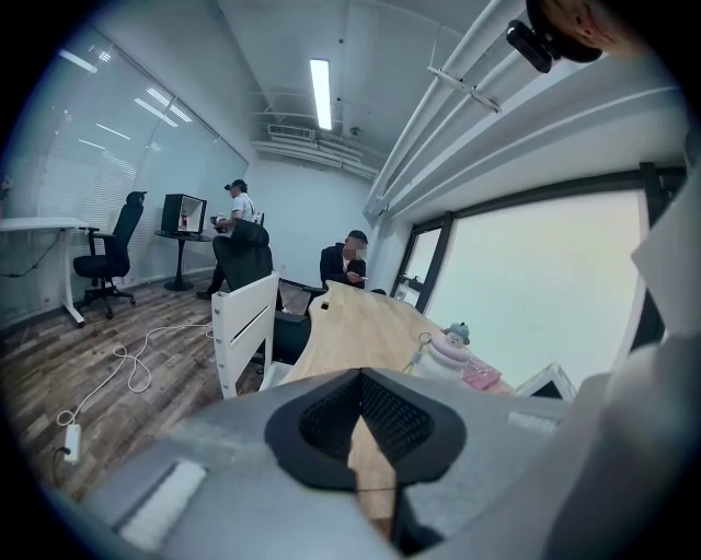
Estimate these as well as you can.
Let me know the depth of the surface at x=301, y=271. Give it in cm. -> About 341.0 centimetres.
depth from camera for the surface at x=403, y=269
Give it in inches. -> Looks like 97.2 inches.
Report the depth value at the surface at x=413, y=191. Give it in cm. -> It's 181.6 centimetres away.
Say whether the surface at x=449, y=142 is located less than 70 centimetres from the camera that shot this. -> No
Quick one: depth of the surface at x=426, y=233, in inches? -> 81.9 inches or so.
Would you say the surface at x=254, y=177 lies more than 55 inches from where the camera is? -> Yes
